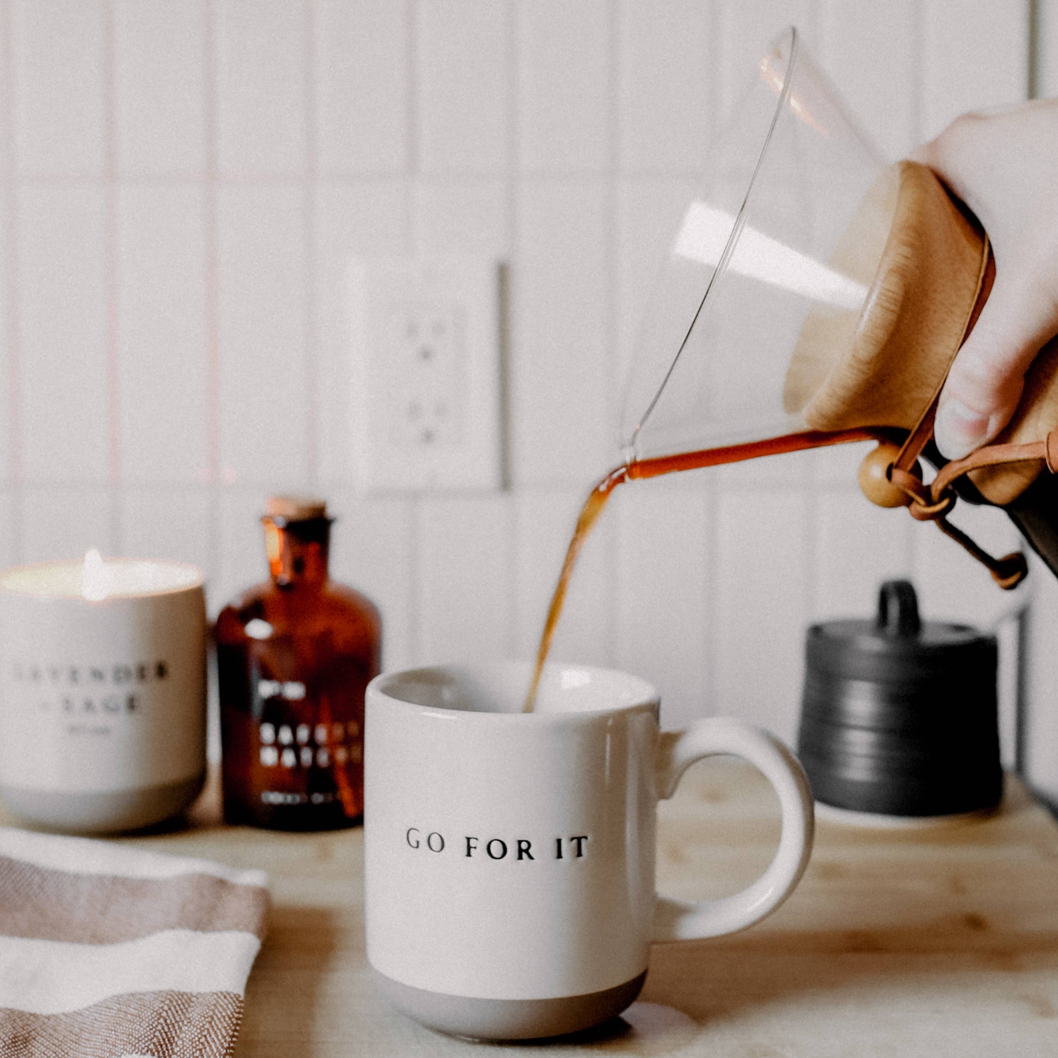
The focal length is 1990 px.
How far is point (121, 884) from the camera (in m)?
0.654
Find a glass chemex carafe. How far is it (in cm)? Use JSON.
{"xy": [831, 320], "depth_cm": 55.6}
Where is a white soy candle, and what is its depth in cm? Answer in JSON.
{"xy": [99, 692], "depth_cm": 72.7}
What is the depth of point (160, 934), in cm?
61.3
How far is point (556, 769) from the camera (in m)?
0.550
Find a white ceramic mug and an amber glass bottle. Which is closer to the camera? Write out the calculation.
White ceramic mug: pixel (539, 844), depth ~ 55.1 cm
Amber glass bottle: pixel (294, 684), depth ~ 74.5 cm
Comparison: 55.1 < 74.5
Closer: white ceramic mug
